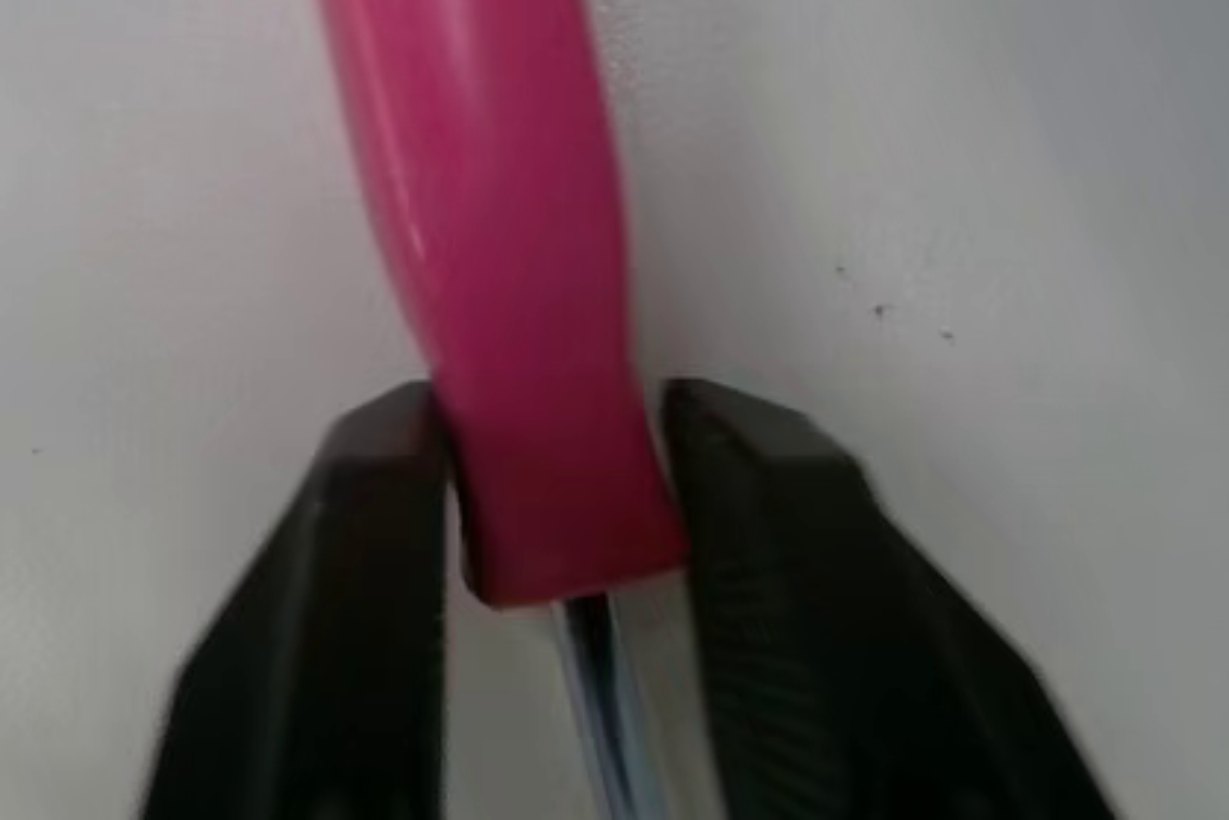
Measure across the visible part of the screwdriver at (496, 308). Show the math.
Actual span ≈ 1.6 cm
Opposite edges: (412, 327), (624, 281)
Span in pixels = √((624 - 412)² + (327 - 281)²) = 217 px
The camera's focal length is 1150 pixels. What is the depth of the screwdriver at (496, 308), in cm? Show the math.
Distance = focal length · actual span / span in pixels = 1150 · 1.6 / 217 = 8.5 cm
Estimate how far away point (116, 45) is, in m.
0.100
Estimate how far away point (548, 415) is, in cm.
8.6
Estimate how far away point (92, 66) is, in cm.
10.0
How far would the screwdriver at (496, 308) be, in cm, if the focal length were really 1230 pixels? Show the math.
Distance = focal length · actual span / span in pixels = 1230 · 1.6 / 217 = 9.1 cm
